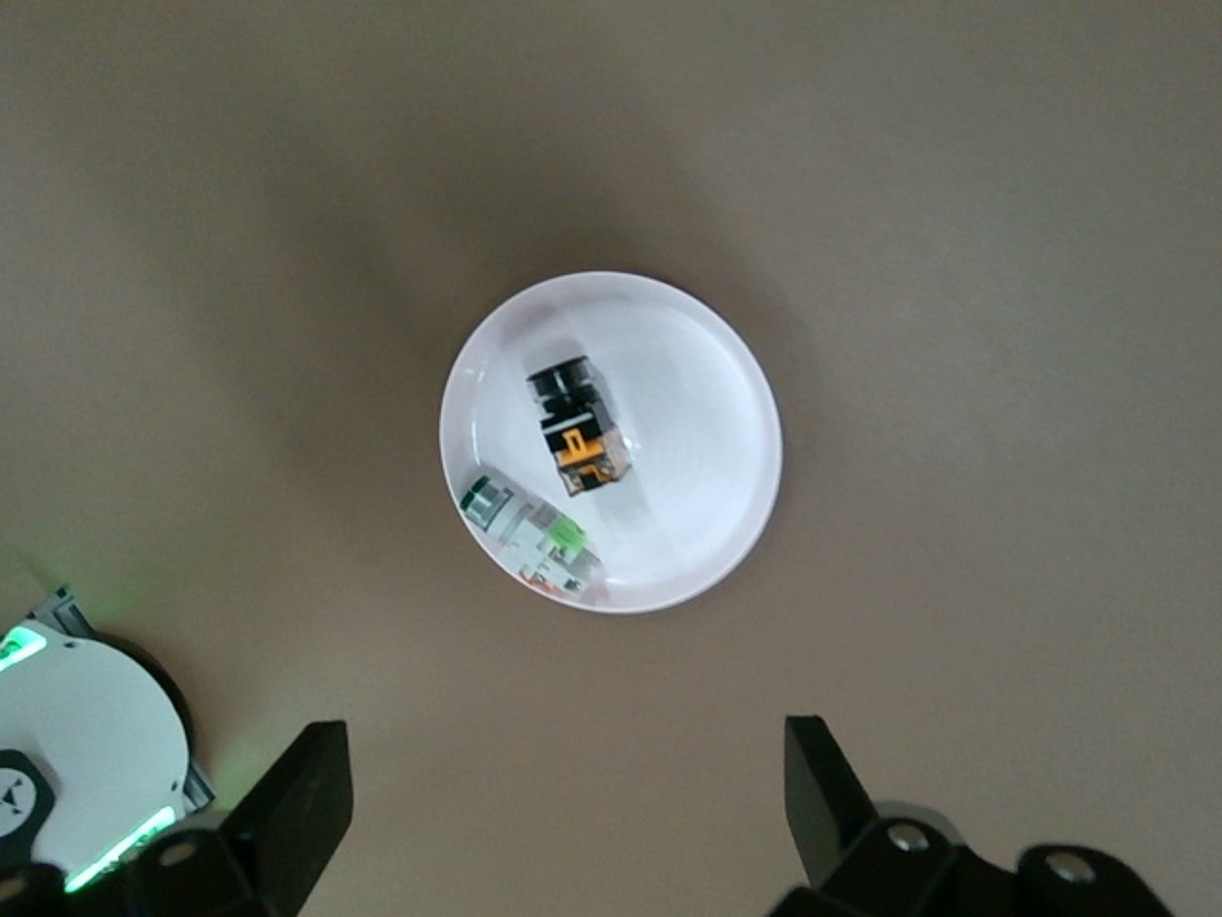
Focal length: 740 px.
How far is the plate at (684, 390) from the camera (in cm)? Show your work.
Actual size ≈ 18.4 cm
Edges: (487, 320), (741, 557)
Size in pixels = √((741 − 487)² + (557 − 320)²) = 347 px
Distance from the camera = focal length × actual size ÷ size in pixels = 740 × 18.4 ÷ 347 = 39.2 cm
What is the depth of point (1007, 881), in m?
0.10
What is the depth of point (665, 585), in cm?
41.1
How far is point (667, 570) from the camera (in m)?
0.41
